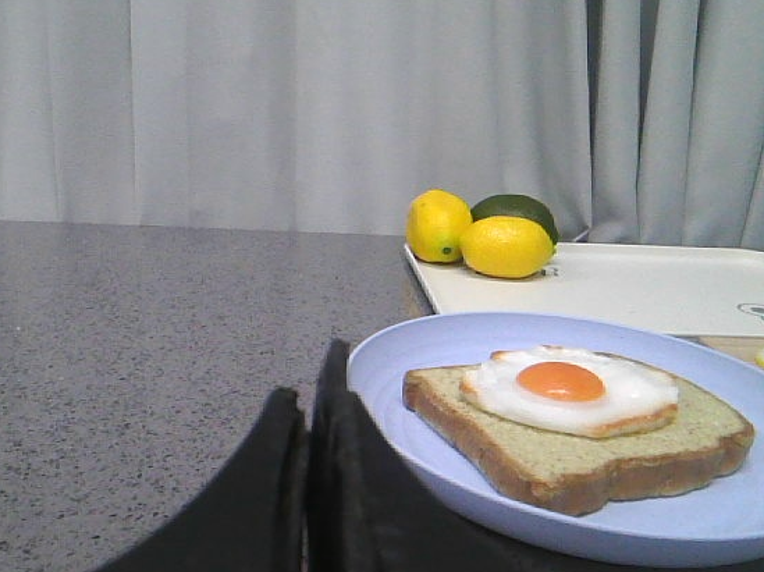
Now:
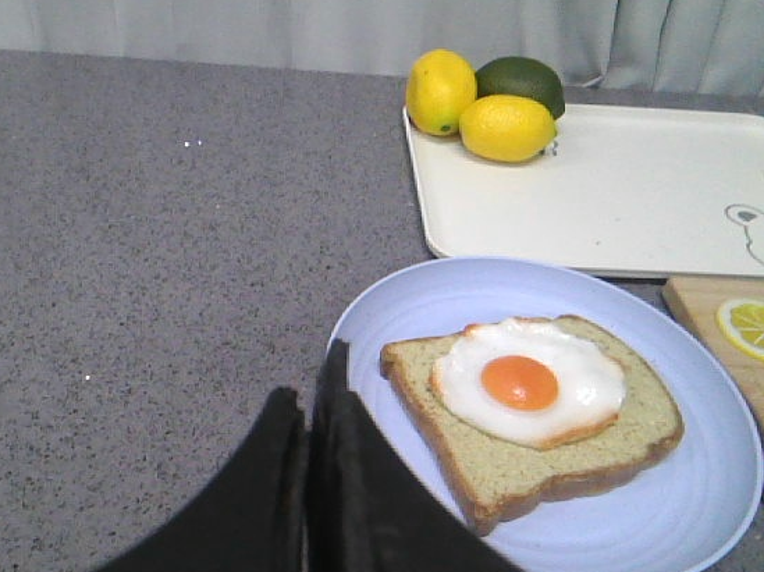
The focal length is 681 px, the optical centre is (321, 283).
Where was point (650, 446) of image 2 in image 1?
[721, 438]
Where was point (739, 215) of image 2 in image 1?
[752, 309]
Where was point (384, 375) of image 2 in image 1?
[410, 404]
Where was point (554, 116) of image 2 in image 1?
[551, 237]
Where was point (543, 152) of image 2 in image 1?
[544, 272]
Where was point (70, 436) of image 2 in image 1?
[55, 459]
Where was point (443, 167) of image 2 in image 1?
[448, 280]
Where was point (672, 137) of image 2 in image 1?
[667, 265]
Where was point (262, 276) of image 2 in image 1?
[272, 347]
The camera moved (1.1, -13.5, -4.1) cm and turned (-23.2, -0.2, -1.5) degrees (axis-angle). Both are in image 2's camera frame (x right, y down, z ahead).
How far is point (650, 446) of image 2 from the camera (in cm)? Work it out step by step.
Same point in image 1: (721, 438)
Lens distortion: small
Corrected for the turn = (721, 438) rotated by (23.2, 0.2, 1.5) degrees = (719, 169)
Shift in y = 169 − 446 = -277 px
Pixels from centre = 169 − 283 = -114 px
Depth = (focal length × move down − pixels from centre × move ahead) / shift = (681 × (-13.5) − (-114) × (-4.1)) / (-277) = (-9193.5 − 467.4) / (-277) = -9660.9 / (-277) = 34.9 cm
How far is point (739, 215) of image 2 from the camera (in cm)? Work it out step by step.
Same point in image 1: (752, 309)
Lens distortion: small
Corrected for the turn = (752, 309) rotated by (23.2, 0.2, 1.5) degrees = (787, 34)
Shift in y = 34 − 215 = -181 px
Pixels from centre = 34 − 283 = -249 px
Depth = (focal length × move down − pixels from centre × move ahead) / shift = (681 × (-13.5) − (-249) × (-4.1)) / (-181) = (-9193.5 − 1020.9) / (-181) = -10214.4 / (-181) = 56.4 cm
